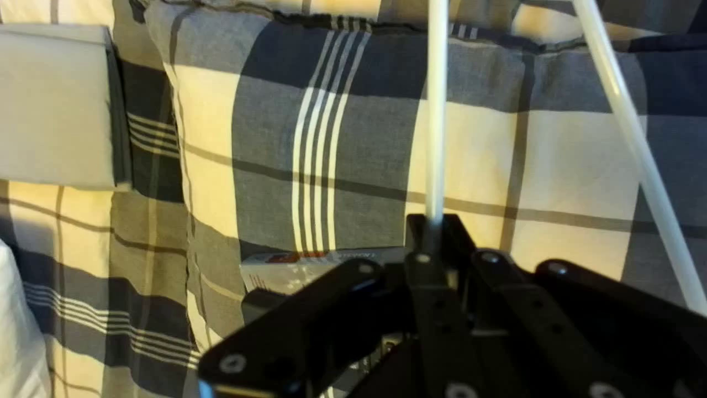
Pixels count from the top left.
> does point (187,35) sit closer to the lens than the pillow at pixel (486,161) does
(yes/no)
no
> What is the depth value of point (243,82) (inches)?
about 13.5 in
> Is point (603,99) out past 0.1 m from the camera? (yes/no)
yes
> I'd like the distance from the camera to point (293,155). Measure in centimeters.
about 33.6 cm
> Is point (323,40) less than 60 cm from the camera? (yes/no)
yes
